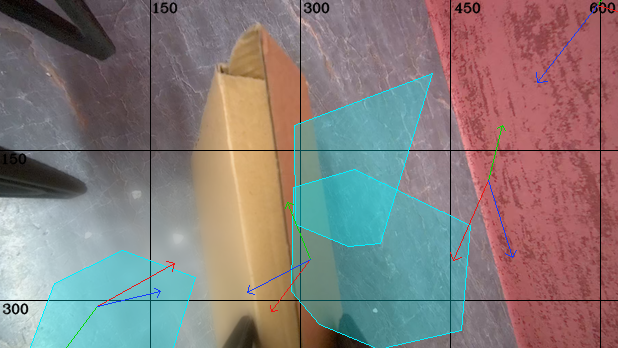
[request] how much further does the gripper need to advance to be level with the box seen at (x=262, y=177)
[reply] 1.5 centimeters
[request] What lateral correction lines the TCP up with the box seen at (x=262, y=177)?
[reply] Left by 0.9 centimeters
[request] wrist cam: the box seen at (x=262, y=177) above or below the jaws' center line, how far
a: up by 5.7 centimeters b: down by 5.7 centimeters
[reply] a: up by 5.7 centimeters
